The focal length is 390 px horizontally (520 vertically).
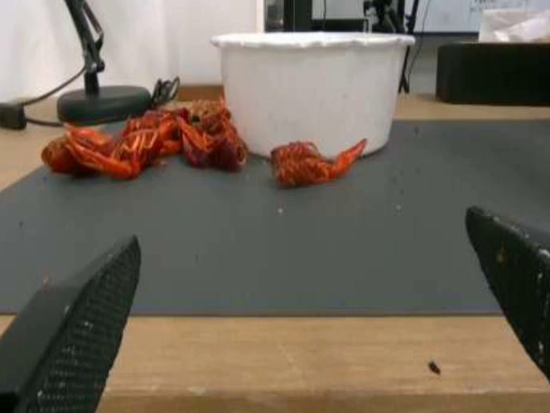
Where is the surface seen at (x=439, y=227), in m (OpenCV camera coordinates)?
(0.114, 0.011, 0.277)

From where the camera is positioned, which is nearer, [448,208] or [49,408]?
[49,408]

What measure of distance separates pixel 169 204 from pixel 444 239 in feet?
0.67

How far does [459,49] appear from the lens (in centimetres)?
65.6

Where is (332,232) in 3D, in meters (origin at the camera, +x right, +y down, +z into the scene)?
(0.039, 0.013, 0.273)

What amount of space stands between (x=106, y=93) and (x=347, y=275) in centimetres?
52.3

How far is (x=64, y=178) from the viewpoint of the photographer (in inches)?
14.33

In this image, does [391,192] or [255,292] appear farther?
[391,192]

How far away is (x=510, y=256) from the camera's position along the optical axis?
0.10 meters

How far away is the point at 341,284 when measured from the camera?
22.0cm

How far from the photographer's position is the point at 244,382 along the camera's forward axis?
0.532ft

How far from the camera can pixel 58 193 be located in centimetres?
33.0

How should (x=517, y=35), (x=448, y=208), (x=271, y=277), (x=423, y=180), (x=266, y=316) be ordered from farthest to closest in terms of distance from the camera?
1. (x=517, y=35)
2. (x=423, y=180)
3. (x=448, y=208)
4. (x=271, y=277)
5. (x=266, y=316)

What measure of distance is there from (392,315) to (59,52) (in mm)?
768

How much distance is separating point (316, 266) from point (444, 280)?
0.07 meters

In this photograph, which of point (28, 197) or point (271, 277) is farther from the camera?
point (28, 197)

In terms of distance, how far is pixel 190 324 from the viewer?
192 millimetres

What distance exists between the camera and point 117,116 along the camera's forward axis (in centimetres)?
58.0

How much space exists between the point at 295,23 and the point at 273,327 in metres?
0.77

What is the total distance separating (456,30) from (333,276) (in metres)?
2.60

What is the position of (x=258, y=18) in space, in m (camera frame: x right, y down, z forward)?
(-0.031, -0.252, 0.705)

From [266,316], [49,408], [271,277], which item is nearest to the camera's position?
[49,408]

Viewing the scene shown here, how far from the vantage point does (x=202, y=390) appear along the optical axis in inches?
6.23
